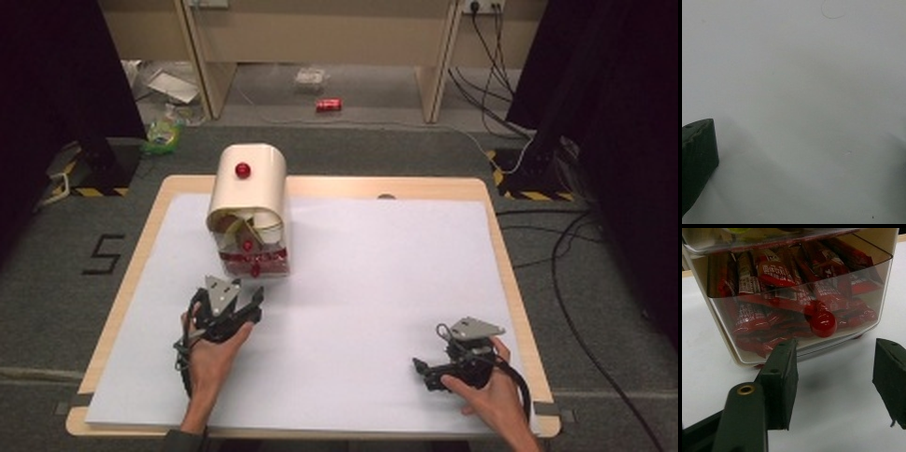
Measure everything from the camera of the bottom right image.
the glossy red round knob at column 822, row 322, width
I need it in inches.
0.6
